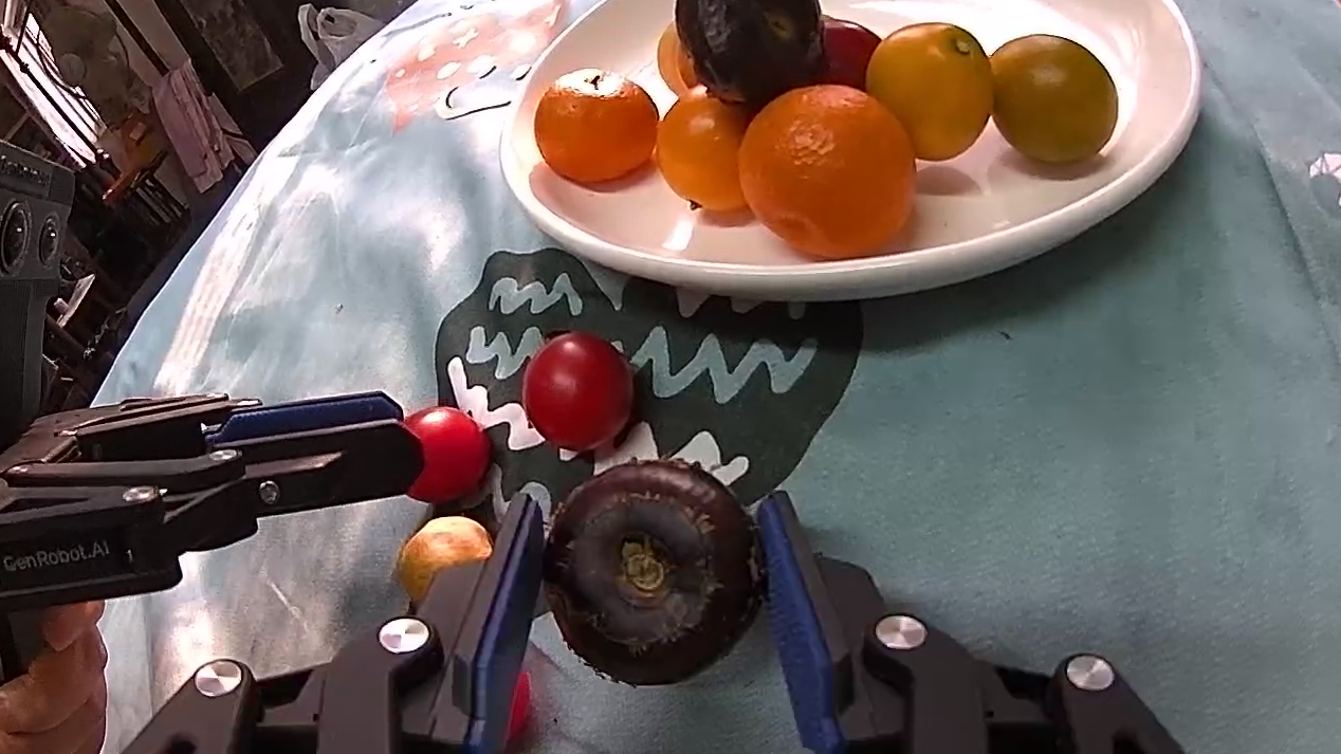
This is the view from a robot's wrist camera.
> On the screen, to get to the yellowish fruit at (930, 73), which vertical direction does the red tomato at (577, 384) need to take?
Up.
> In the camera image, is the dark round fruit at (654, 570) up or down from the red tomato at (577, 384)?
Down.
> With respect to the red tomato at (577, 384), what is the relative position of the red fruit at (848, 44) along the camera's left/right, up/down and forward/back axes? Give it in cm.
7.7cm to the right / 10.0cm up / 0.9cm forward.
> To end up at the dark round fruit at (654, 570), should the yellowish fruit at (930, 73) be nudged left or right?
Left.
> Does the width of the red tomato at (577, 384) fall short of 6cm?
Yes.
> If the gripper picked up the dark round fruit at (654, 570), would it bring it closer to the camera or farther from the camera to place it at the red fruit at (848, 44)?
Farther.
